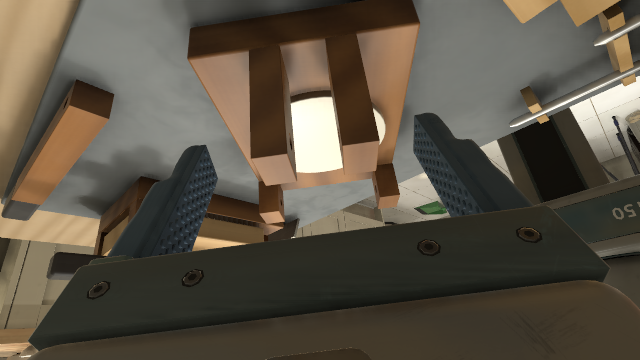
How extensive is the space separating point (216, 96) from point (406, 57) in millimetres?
130

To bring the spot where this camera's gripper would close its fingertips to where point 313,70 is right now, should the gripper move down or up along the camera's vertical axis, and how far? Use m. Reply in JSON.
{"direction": "up", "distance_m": 0.056}

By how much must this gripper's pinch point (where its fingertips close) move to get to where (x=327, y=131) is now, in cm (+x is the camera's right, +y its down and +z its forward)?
(1.0, -2.4, 11.0)

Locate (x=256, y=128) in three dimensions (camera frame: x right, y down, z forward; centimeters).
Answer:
(-3.3, -2.6, 17.4)

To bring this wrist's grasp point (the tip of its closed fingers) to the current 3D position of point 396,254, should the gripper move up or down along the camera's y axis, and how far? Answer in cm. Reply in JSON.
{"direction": "down", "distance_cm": 3.1}

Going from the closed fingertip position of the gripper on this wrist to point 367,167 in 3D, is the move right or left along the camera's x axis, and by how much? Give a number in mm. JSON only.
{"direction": "right", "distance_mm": 30}

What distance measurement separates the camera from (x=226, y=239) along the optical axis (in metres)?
0.415

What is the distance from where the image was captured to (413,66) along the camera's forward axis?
0.266 meters

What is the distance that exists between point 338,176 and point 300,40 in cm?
18.2

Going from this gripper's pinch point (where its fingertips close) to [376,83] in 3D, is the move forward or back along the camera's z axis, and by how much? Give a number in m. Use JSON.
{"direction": "forward", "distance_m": 0.075}

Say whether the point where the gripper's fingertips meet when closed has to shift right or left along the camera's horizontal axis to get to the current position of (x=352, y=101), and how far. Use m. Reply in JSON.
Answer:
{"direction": "right", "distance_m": 0.021}

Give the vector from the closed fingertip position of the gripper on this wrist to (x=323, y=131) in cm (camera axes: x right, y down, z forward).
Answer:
(0.7, -2.4, 11.0)

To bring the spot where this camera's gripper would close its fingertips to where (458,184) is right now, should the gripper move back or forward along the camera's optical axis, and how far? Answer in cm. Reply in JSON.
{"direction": "back", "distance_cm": 5.0}

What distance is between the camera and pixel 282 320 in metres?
0.061

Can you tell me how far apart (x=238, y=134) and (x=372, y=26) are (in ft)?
0.440

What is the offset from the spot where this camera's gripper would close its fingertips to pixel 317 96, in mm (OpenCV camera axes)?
(2, -43, 73)

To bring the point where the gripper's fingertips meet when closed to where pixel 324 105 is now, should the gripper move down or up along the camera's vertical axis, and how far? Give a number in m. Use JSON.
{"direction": "up", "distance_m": 0.038}

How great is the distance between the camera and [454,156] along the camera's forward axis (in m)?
0.122

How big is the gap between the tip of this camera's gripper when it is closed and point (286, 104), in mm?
43

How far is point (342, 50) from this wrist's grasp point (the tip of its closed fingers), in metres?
0.067
